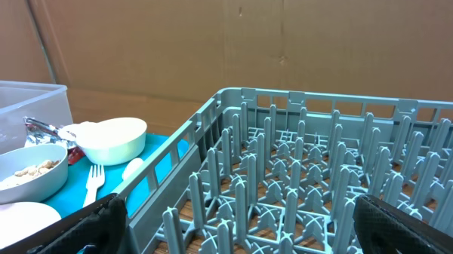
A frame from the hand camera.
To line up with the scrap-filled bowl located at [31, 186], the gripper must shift left.
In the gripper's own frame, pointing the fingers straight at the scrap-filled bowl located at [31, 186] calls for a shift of 11.1 inches to the left and 5.9 inches down.
